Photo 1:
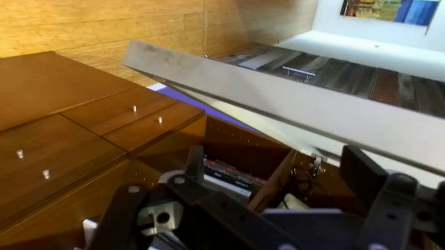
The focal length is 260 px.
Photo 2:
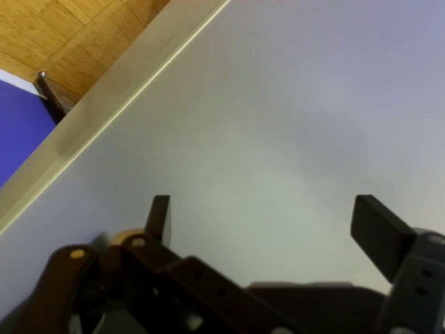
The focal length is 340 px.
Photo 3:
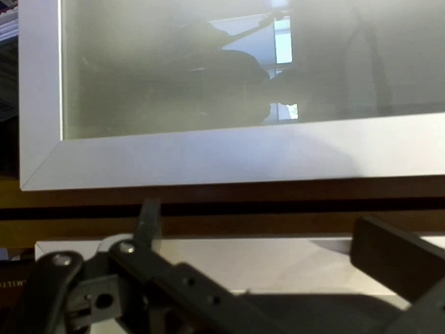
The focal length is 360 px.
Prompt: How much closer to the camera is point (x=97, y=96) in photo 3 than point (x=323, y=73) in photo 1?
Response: 2.27m.

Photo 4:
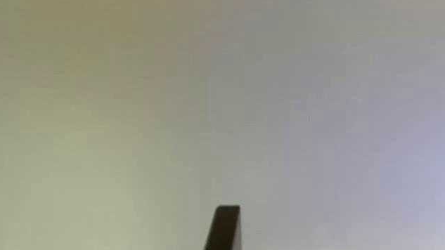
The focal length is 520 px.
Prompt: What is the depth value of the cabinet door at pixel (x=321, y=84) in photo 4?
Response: About 0.39m.

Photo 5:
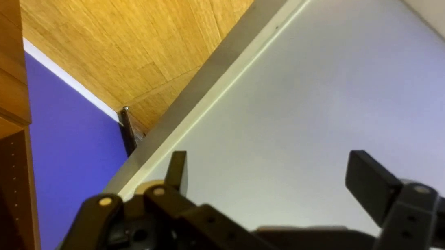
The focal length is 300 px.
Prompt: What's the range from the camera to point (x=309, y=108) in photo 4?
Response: About 0.38m.

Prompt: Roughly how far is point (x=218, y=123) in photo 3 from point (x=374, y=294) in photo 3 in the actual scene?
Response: About 0.11m.

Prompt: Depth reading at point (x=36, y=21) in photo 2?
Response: About 1.65m.

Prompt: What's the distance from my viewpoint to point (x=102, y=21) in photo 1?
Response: About 1.50m.

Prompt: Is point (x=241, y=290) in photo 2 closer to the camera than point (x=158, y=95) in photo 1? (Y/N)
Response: Y.

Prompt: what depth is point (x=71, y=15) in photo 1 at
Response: About 1.35m.

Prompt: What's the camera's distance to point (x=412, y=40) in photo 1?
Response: About 4.22m.

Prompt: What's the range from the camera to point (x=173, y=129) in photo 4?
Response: About 0.39m.

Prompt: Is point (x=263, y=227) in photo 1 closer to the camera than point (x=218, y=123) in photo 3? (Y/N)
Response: Y.

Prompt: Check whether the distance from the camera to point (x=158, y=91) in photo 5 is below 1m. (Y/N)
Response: N.

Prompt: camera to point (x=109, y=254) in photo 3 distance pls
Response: About 0.11m.

